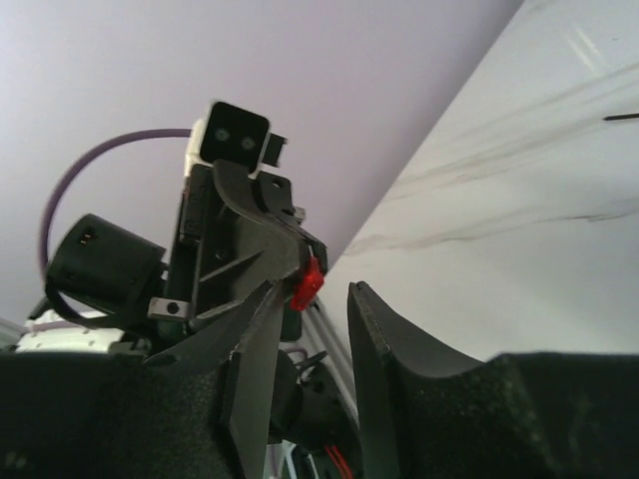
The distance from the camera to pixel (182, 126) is 61.4 cm.
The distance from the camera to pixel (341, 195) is 71.8 cm.
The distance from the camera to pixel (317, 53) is 62.2 cm.
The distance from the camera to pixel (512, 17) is 67.7 cm.
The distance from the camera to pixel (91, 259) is 24.8 cm.
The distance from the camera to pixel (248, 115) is 25.9 cm.
